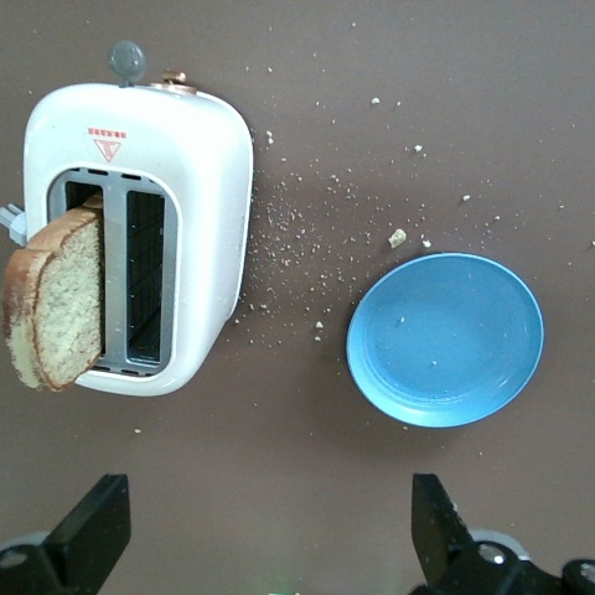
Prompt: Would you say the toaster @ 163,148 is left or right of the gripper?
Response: left

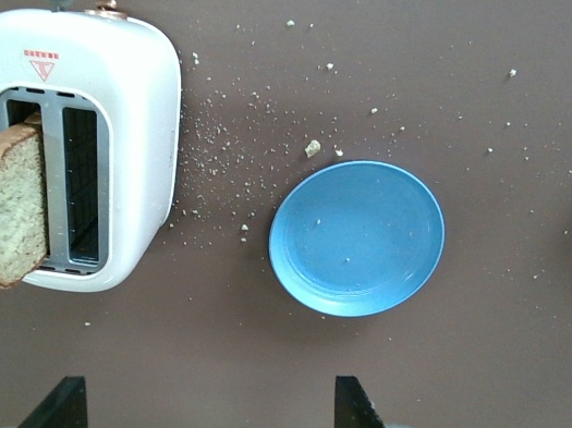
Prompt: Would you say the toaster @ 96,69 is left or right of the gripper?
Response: left

